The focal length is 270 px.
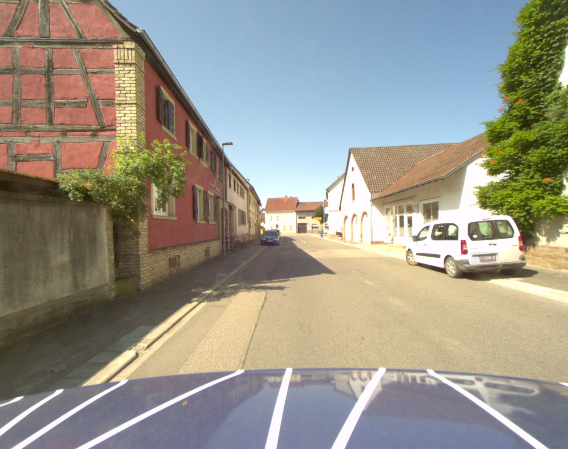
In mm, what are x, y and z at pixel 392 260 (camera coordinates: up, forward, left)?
(-1752, 13342, -5308)

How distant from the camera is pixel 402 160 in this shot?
26.7 m

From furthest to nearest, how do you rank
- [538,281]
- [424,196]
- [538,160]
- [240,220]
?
[240,220]
[424,196]
[538,160]
[538,281]

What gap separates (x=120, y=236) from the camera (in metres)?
6.42

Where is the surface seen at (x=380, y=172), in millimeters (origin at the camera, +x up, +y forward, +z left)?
(4840, 25703, -9021)

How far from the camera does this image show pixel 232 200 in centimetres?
2130

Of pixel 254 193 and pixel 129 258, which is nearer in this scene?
pixel 129 258

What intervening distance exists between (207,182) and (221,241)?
3855 mm

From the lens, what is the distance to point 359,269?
10576mm

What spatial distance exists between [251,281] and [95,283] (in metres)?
4.45

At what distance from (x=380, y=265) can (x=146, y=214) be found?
8.85 meters

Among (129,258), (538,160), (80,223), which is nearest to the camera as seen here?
(80,223)

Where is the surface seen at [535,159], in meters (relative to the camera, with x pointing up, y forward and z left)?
(1.98, 8.28, -7.66)

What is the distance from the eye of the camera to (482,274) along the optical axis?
285 inches

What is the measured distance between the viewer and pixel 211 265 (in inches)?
484

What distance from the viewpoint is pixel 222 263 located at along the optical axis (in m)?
13.2

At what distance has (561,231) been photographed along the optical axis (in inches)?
314

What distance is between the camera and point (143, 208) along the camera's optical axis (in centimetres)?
708

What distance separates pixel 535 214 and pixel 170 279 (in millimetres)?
11336

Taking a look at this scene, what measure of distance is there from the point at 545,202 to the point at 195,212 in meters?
12.0

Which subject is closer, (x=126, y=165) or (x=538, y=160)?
(x=126, y=165)

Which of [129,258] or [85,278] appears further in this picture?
[129,258]

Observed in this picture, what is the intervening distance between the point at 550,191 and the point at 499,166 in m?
1.57
